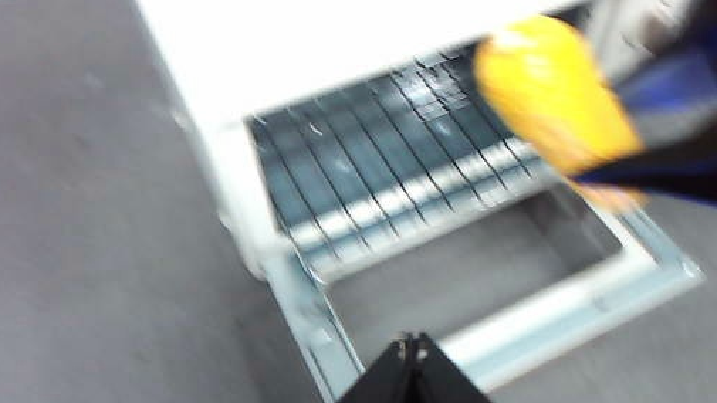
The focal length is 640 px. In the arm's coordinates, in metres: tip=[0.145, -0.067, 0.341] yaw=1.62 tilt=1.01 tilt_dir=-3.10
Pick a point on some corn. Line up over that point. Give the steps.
Corn: pixel (558, 102)
Going straight down, the gripper lands: below the picture
Error right in the picture ~ 0.082 m
Error up in the picture ~ 0.221 m
Picture right, in the arm's axes = (cos(yaw), sin(yaw)) = (cos(1.62), sin(1.62)) = (-0.049, 0.999)
Picture up, in the arm's axes = (-sin(yaw), cos(yaw)) = (-0.999, -0.049)
Move = error right * picture right + error up * picture up = 0.082 * (-0.049, 0.999) + 0.221 * (-0.999, -0.049) = (-0.225, 0.071) m
New position = tip + move = (0.145, -0.067) + (-0.225, 0.071) = (-0.080, 0.004) m
Distance to move = sqrt((-0.225)**2 + 0.071**2) = 0.236 m
Already lined up (within 0.02 m)? 0.236 >= 0.02, so no
